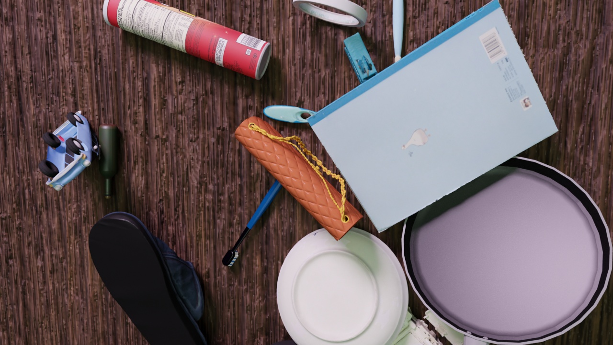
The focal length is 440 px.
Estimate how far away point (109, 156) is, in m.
0.613
